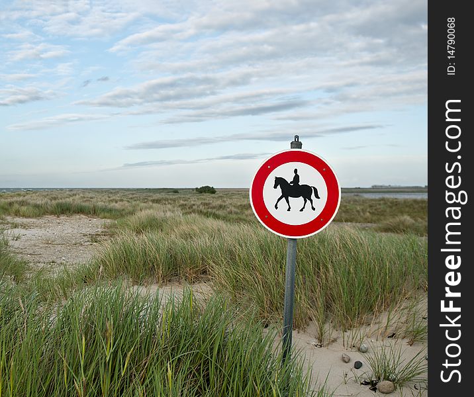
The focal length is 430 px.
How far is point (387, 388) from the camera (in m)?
3.31
